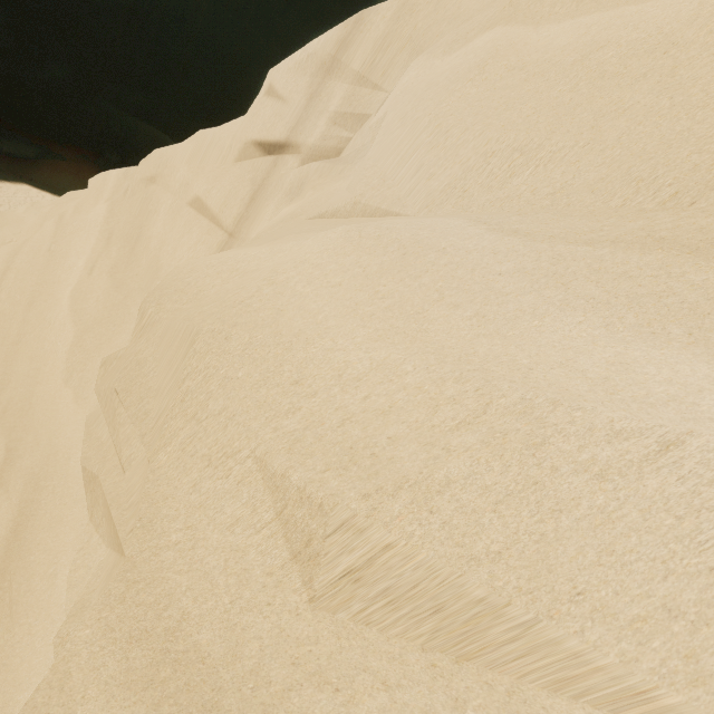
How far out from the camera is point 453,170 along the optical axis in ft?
8.86

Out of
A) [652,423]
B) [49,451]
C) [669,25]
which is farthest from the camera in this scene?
[49,451]

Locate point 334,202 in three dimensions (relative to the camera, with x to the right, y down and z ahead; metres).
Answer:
(-0.24, -1.65, 3.81)

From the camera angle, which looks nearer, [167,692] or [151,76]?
[167,692]

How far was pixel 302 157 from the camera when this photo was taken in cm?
585

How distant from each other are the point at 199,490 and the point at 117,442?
4.93 ft

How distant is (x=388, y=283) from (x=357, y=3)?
40.2 meters

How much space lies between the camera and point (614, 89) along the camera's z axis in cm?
238

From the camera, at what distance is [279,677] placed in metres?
1.03

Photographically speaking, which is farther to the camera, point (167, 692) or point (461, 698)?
point (167, 692)

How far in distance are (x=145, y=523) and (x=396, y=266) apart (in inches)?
69.0

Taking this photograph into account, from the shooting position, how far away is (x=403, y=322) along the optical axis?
1.56 m

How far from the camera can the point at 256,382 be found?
1.64m

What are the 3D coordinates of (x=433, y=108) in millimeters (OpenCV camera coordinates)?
(675, -2192, 3152)

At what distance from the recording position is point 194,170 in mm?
7391

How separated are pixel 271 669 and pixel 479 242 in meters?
1.90

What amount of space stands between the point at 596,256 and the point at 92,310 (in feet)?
30.5

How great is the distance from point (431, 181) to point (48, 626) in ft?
21.6

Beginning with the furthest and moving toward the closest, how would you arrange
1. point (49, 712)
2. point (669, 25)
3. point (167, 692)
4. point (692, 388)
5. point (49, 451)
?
point (49, 451)
point (669, 25)
point (49, 712)
point (167, 692)
point (692, 388)

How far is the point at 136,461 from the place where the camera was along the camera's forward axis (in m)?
2.44

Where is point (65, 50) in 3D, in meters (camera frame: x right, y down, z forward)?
(-20.75, -21.78, 25.39)

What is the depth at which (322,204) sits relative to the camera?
419 centimetres

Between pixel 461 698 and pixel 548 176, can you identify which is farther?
pixel 548 176
